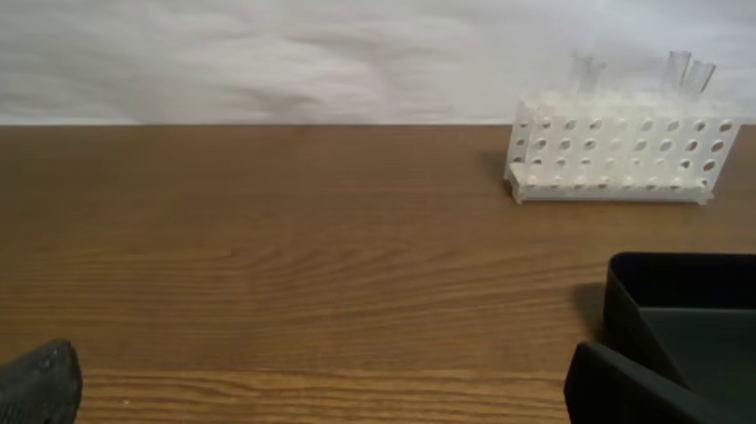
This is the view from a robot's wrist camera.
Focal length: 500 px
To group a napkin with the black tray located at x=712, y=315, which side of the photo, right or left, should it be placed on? right
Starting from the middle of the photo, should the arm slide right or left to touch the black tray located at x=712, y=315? right
